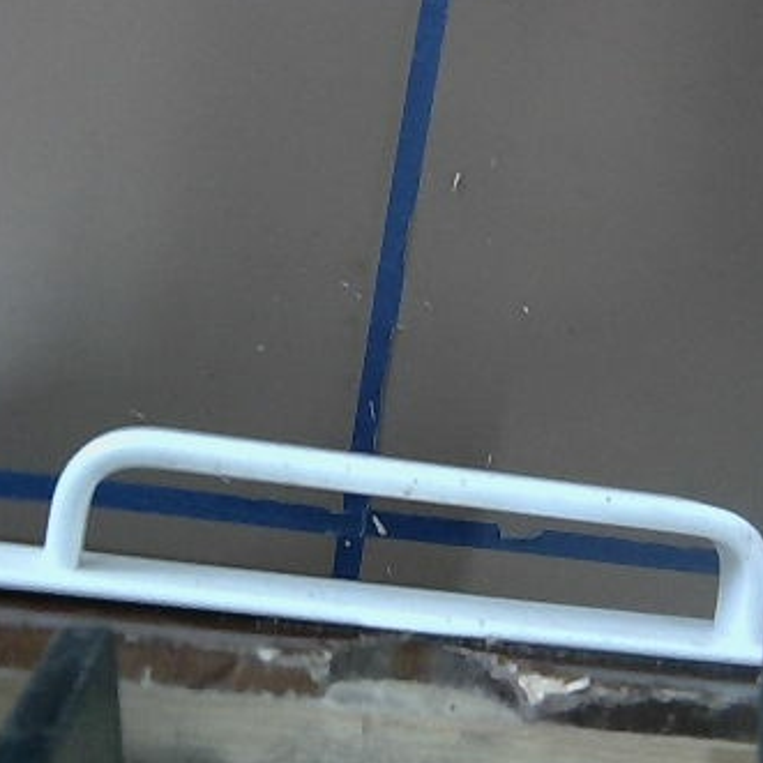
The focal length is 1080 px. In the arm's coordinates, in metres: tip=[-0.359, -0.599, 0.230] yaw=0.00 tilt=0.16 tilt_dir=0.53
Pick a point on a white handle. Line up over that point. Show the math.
White handle: at (729, 639)
Where the gripper would land: (371, 503)
Gap right in the image ~ 0.082 m
Gap up in the image ~ -0.035 m
Image right, in the arm's axes = (cos(yaw), sin(yaw)) = (cos(0.00), sin(0.00)) = (1.000, 0.000)
Image up, in the arm's axes = (-sin(yaw), cos(yaw)) = (0.000, 1.000)
Move = gap right * image right + gap up * image up = 0.082 * (1.000, 0.000) + (-0.035) * (0.000, 1.000) = (0.082, -0.035) m
Target = tip + move = (-0.359, -0.599) + (0.082, -0.035) = (-0.277, -0.634) m
Length of the move = sqrt(0.082**2 + (-0.035)**2) = 0.089 m
Lined up before moving (within 0.02 m)? 0.089 >= 0.02, so no
